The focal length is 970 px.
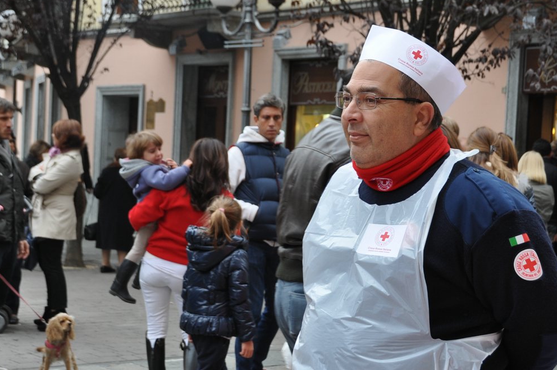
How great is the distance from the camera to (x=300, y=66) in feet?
59.6

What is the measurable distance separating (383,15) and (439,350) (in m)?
9.91

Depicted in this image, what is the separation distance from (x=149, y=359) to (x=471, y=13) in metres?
6.86

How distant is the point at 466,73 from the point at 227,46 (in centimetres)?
331

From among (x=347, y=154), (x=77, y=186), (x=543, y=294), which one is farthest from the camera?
(x=77, y=186)

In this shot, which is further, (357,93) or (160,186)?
(160,186)

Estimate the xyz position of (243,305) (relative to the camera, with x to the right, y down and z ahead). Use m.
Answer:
(-0.20, 0.71, 5.73)

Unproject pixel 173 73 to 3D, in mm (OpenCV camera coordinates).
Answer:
(-2276, -2421, 21361)

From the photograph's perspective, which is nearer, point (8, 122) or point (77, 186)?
point (8, 122)

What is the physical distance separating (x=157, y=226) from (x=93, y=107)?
18.0 m

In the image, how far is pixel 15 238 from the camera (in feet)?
24.9

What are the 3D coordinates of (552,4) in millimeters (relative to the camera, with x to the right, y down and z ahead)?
(3512, -2319, 12340)

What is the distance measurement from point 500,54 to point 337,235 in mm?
10289

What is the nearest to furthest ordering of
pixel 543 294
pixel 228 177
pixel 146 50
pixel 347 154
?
pixel 543 294
pixel 347 154
pixel 228 177
pixel 146 50

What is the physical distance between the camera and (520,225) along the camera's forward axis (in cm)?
246

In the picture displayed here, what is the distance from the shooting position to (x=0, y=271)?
7552mm

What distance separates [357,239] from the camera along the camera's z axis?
258cm

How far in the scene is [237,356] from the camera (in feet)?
22.9

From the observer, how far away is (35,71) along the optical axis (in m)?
28.2

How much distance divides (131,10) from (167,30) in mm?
1502

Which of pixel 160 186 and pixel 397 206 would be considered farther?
pixel 160 186

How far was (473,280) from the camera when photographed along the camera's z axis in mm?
2461

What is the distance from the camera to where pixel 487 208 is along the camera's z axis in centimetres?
247
